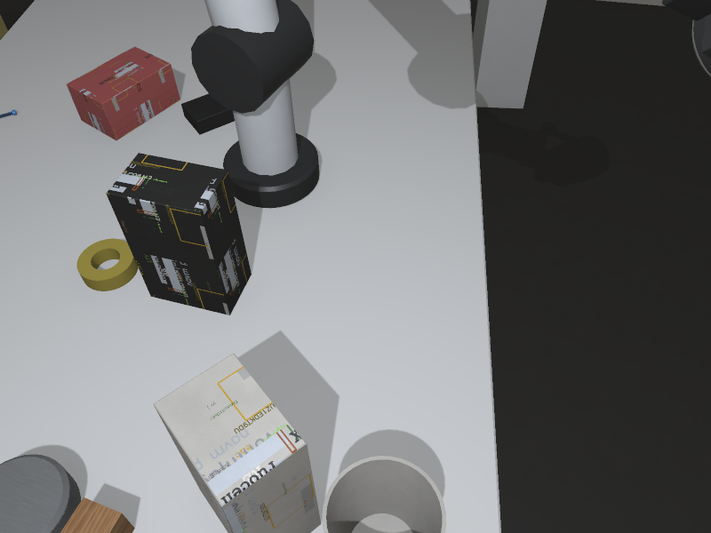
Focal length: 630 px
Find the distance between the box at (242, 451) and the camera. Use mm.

About 406 millimeters

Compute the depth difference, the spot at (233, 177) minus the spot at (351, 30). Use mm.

About -285 millimeters

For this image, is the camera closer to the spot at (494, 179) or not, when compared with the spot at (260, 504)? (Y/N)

N

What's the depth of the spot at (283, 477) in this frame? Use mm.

About 419 millimeters

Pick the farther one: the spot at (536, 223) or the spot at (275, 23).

The spot at (536, 223)

